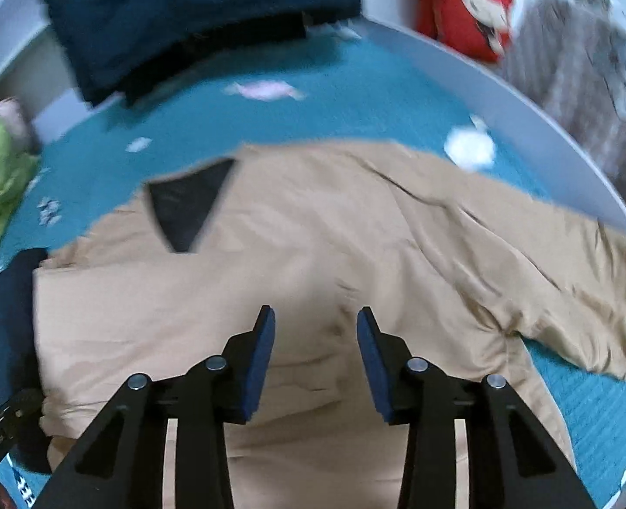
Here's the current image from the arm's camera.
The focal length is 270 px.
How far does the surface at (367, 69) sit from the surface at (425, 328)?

That's roughly 0.485 m.

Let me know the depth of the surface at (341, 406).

Somewhere near 0.153 m.

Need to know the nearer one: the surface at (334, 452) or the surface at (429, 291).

The surface at (334, 452) sits closer.

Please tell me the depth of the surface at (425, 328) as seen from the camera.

Depth: 0.162 m.

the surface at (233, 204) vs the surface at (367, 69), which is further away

I'd go with the surface at (367, 69).

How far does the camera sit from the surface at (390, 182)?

It's roughly 0.242 m from the lens.

